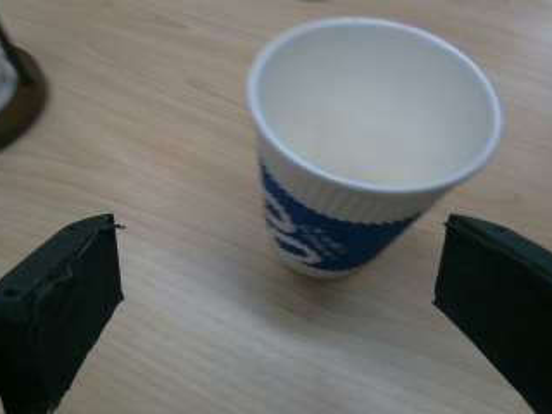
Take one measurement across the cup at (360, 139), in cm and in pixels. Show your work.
Actual size ≈ 7.6 cm
Edge pixels: (277, 38), (420, 211)
Apparent size = √((420 − 277)² + (211 − 38)²) = 224 px
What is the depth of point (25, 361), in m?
0.060
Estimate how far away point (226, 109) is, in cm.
24.4
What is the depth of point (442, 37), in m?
0.288
